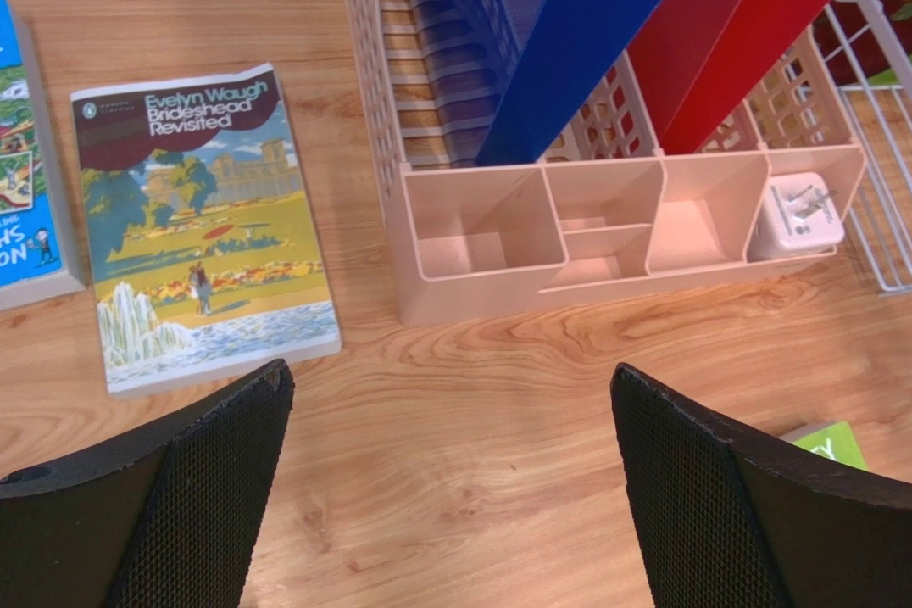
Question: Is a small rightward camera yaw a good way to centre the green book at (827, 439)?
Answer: yes

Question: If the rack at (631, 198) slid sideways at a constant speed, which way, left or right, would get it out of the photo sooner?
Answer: right

